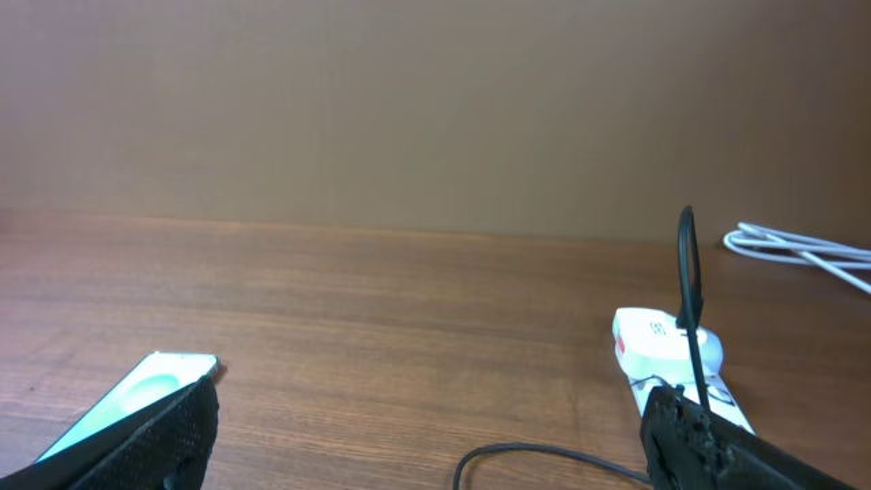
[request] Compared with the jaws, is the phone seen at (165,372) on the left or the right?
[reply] left
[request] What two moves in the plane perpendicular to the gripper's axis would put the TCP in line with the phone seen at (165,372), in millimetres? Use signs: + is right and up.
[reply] -225, -180
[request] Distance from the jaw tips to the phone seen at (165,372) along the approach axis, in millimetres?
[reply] 217
